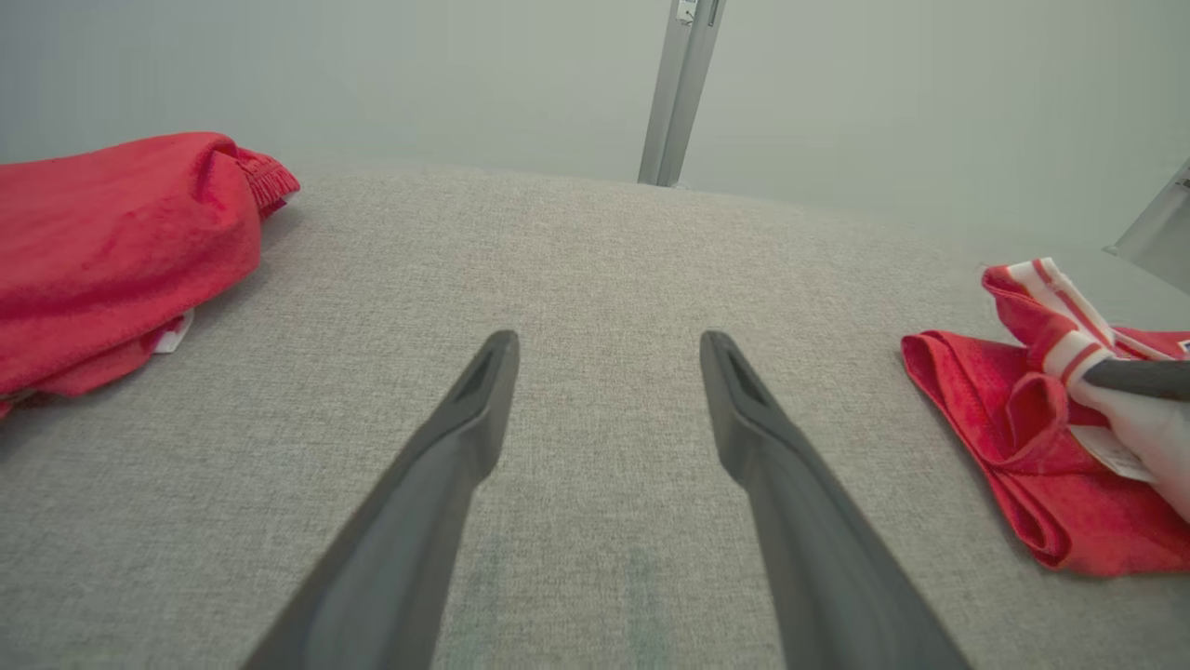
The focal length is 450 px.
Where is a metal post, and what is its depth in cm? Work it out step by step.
Location: (683, 83)
Edge pixels: (655, 85), (700, 96)
Apparent size = √((700 − 655)² + (96 − 85)²) = 46 px
Physical size ≈ 7.0 cm
Distance = focal length × physical size ÷ apparent size = 450 × 7.0 ÷ 46 = 68.5 cm
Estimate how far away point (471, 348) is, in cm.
20.7
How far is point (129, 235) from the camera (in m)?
0.169
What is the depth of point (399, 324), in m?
0.214
